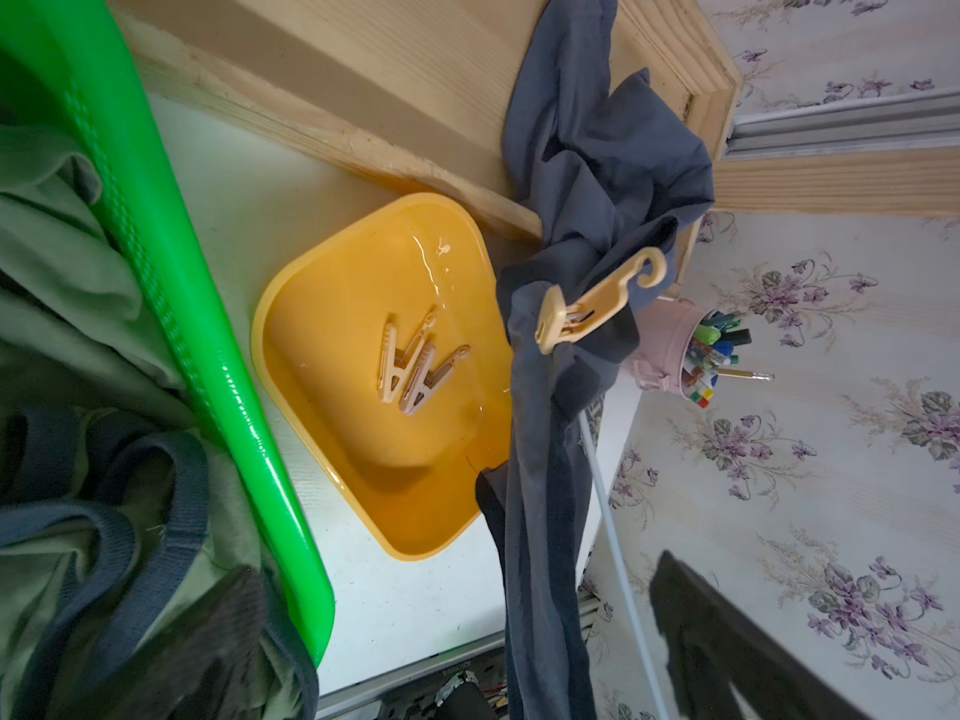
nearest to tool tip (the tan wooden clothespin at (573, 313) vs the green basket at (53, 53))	The tan wooden clothespin
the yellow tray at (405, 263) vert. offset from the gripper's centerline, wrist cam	Up: 5 mm
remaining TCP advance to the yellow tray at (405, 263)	250 mm
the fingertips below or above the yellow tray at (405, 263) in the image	Below
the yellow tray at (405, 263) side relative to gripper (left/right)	Left
